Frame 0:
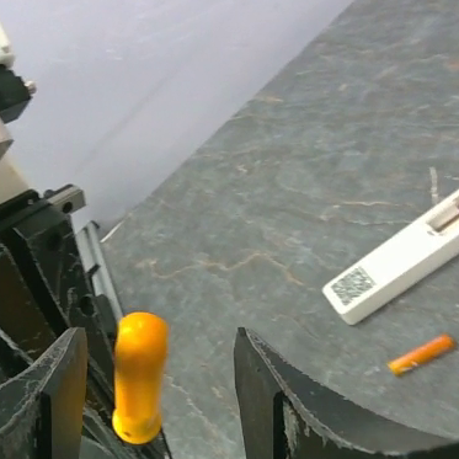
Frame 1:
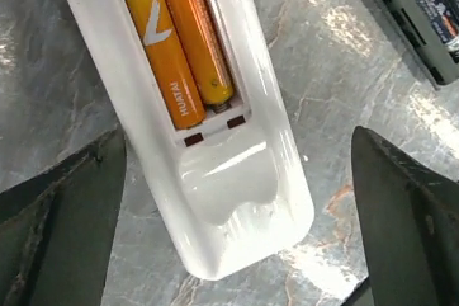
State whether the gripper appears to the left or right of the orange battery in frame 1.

Right

